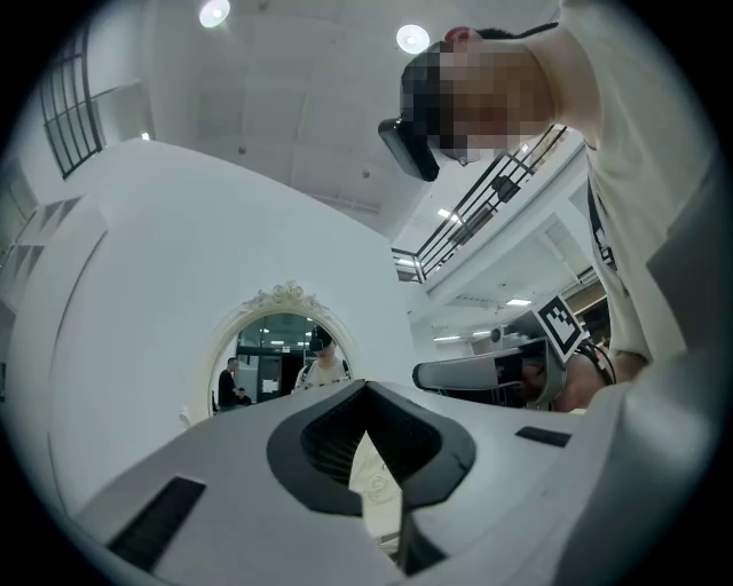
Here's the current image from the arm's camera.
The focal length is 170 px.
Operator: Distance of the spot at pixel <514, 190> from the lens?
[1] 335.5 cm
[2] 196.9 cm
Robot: 2
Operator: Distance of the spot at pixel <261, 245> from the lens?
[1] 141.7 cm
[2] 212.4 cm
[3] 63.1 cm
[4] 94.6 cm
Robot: 3
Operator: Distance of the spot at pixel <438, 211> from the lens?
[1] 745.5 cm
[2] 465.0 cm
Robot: 2
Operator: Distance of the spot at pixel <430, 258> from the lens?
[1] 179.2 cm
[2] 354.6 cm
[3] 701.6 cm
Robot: 2
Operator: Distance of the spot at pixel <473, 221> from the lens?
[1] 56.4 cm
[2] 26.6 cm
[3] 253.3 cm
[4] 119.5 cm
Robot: 3
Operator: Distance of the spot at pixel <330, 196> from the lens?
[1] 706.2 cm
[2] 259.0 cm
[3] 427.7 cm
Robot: 3
